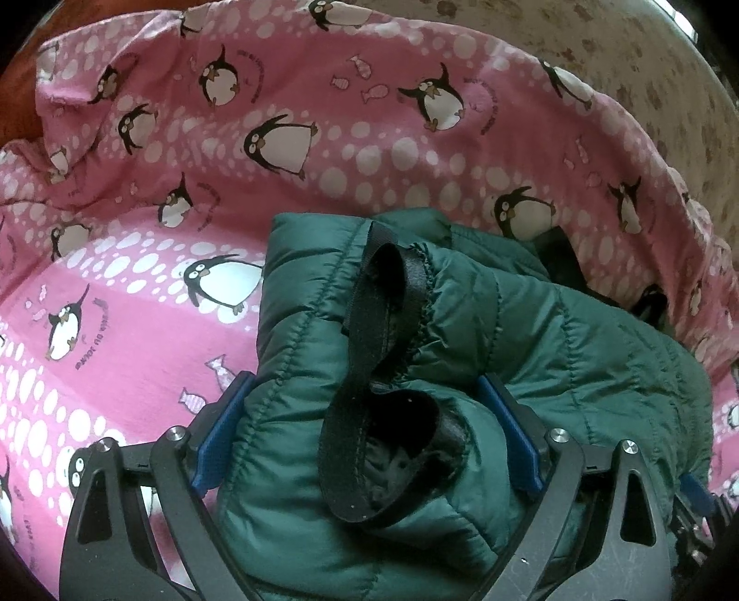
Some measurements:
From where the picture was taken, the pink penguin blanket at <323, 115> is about 16.9 centimetres away.
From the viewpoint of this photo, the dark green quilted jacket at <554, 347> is 10.4 centimetres away.
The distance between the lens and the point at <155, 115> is 16.6 centimetres.
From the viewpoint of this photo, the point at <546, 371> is 10.2 centimetres away.
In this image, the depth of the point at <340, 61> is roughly 15.2 centimetres.
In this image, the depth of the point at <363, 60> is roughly 15.2 centimetres.
